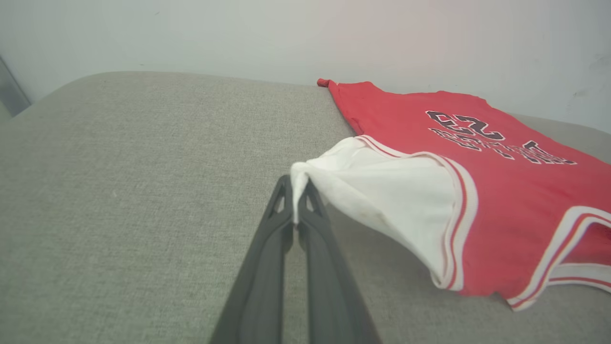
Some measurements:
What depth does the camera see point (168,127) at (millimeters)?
257
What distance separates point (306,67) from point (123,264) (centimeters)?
49.5
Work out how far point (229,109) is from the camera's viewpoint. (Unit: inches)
11.7
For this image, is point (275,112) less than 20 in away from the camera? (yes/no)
yes
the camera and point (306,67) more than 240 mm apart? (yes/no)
yes
